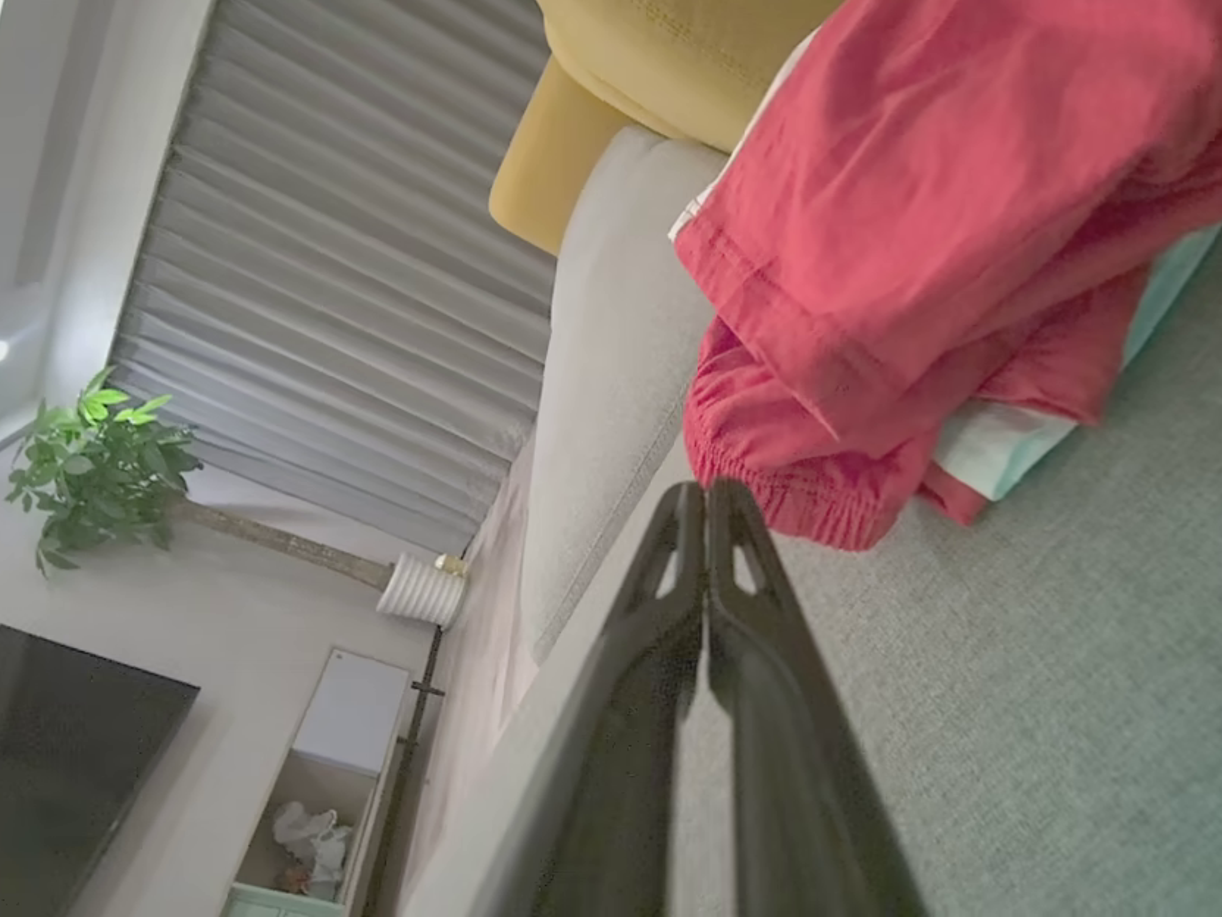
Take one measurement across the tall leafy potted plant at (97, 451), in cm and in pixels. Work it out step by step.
Actual size: about 67.0 cm
Edges: (83, 390), (117, 540)
Size in pixels = sqrt((117 - 83)^2 + (540 - 390)^2) = 154 px
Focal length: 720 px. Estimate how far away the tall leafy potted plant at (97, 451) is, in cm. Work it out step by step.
Depth = focal length * actual size / size in pixels = 720 * 67.0 / 154 = 313.2 cm
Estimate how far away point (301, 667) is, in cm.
313.2
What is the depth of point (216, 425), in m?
3.849
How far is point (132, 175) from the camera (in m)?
3.243
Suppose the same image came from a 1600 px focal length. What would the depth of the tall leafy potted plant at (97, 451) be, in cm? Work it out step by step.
Depth = focal length * actual size / size in pixels = 1600 * 67.0 / 154 = 696.1 cm
